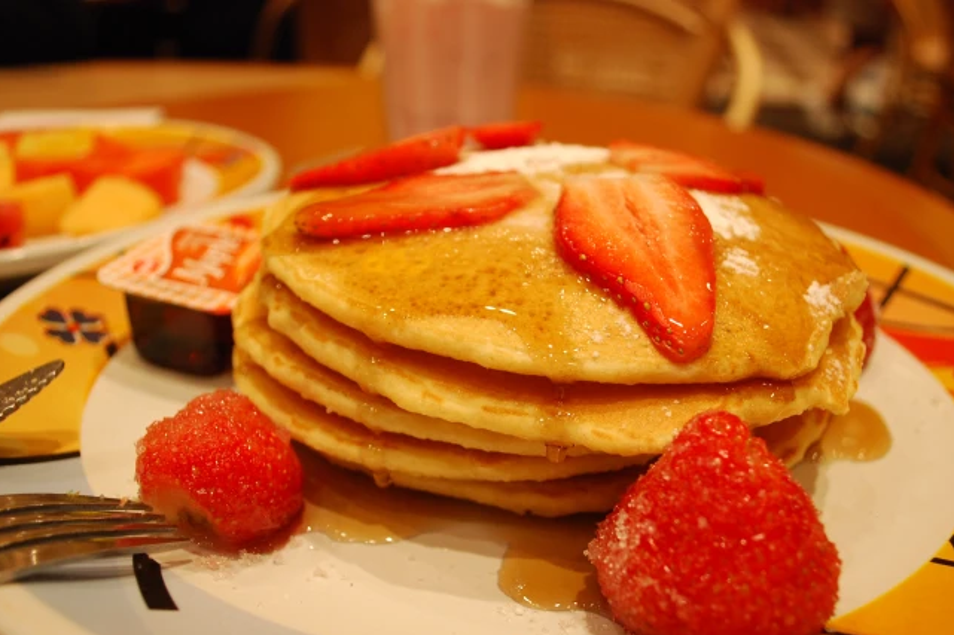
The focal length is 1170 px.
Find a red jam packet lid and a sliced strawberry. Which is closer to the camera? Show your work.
Red jam packet lid: pixel (189, 266), depth ≈ 31.2 cm
Sliced strawberry: pixel (418, 205), depth ≈ 26.5 cm
Depths: 26.5 < 31.2
Answer: sliced strawberry
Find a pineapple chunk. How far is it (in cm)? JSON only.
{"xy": [110, 207], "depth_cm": 37.9}
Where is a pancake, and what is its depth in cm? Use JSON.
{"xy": [549, 400], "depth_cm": 23.7}
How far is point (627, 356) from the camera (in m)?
0.23
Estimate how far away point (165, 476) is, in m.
0.23
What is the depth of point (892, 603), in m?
0.22
